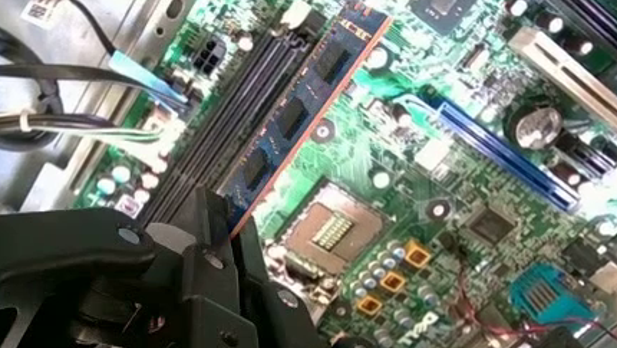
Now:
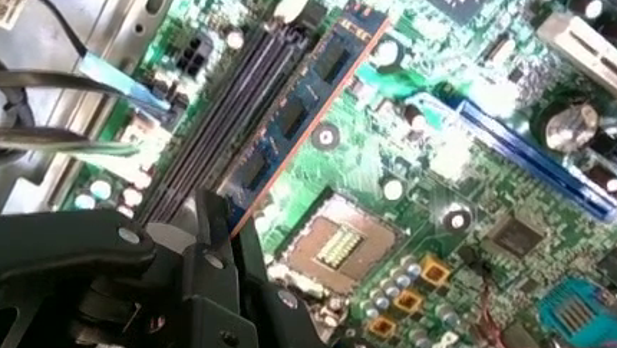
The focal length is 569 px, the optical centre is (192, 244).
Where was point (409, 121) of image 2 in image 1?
[396, 119]
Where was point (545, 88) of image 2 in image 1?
[516, 92]
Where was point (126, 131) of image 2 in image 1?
[148, 120]
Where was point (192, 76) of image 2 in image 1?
[207, 74]
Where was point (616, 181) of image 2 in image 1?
[577, 177]
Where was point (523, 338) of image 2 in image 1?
[495, 318]
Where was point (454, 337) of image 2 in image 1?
[434, 317]
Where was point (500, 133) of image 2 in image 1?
[476, 131]
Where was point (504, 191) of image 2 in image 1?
[480, 184]
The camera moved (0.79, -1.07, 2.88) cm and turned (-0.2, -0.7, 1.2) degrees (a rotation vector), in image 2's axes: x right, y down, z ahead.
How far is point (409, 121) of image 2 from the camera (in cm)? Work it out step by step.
In image 1: (396, 119)
Lens distortion: small
With the camera's turn undone = (396, 119) rotated by (0.2, 0.7, -1.2) degrees = (401, 112)
Shift in y = 112 - 121 = -9 px, too small to triangulate
Depth by eye ~ 22.6 cm
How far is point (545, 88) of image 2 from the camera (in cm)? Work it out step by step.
In image 1: (516, 92)
Lens distortion: small
With the camera's turn undone = (516, 92) rotated by (0.2, 0.7, -1.2) degrees = (522, 82)
Shift in x = 522 - 545 = -23 px
Pixels from centre = 522 - 192 = 330 px
Depth = (focal length * move right - pixels from centre * move ahead) / shift = (569 * 0.79 - 330 * 2.88) / (-23) = (449.51 - 950.4) / (-23) = -500.89 / (-23) = 21.8 cm
